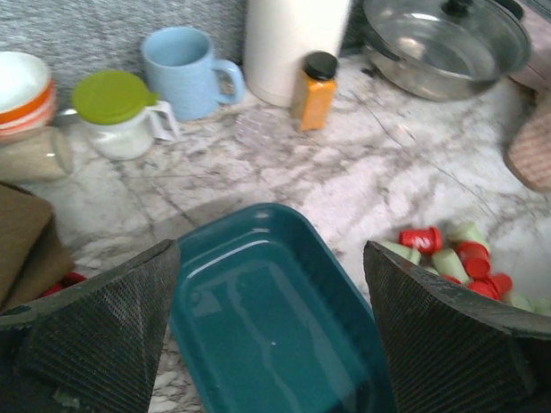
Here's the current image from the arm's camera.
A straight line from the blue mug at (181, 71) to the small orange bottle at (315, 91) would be 0.168 m long.
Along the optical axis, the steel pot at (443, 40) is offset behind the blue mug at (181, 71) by 0.230 m.
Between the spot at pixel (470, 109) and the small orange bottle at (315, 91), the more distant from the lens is the spot at pixel (470, 109).
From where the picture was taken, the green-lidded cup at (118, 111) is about 0.387 m away.
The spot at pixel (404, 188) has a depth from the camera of 0.481 m.
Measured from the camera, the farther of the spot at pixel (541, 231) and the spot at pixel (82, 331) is the spot at pixel (541, 231).
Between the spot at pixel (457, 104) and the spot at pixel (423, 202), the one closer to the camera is the spot at pixel (423, 202).
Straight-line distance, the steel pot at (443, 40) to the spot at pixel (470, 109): 0.165 m.
